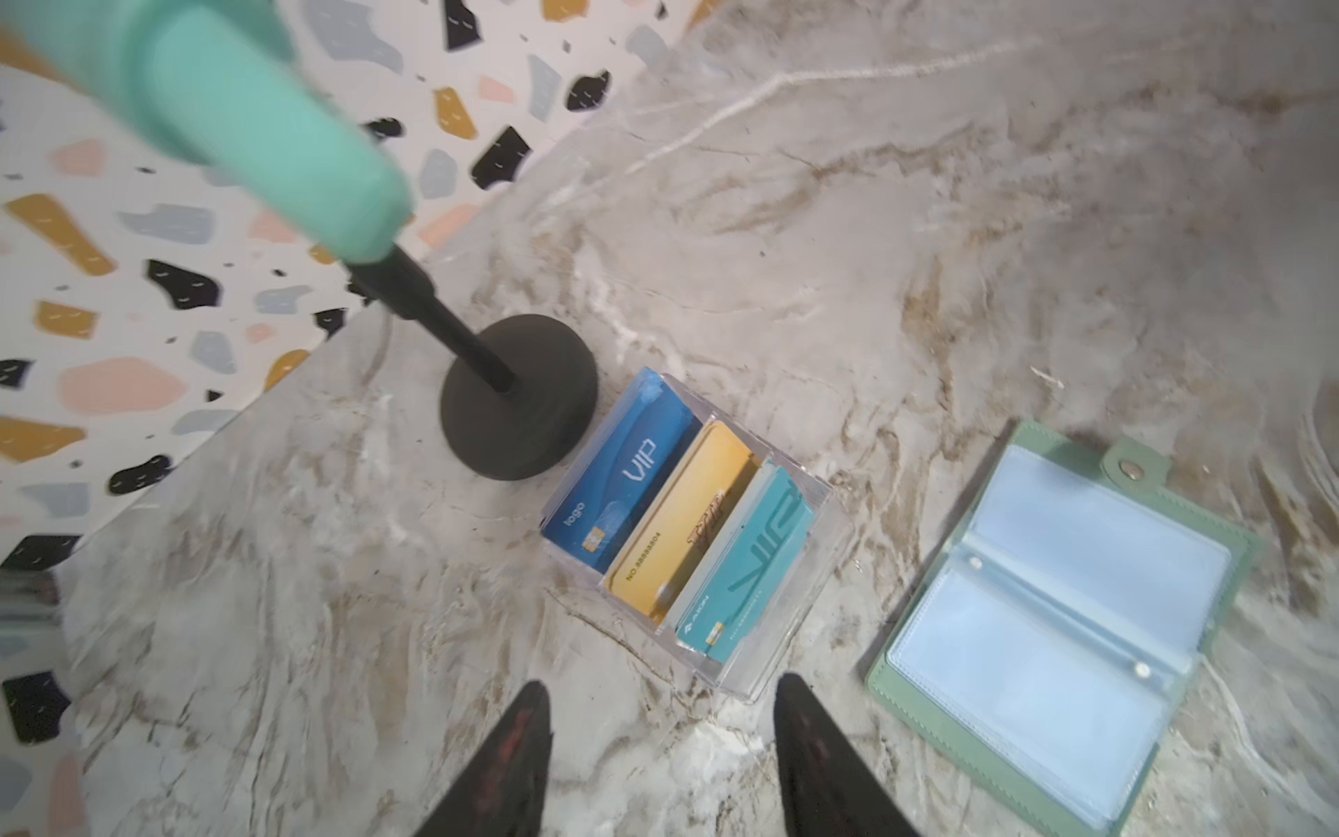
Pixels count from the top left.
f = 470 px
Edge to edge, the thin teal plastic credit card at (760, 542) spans 3.8 centimetres.
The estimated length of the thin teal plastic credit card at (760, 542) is 8.5 centimetres.
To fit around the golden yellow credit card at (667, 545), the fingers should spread 3.4 centimetres.
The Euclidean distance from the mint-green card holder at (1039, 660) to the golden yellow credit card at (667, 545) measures 17.5 centimetres.
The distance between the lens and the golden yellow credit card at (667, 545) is 22.3 centimetres.
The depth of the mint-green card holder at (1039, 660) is 21.3 centimetres.
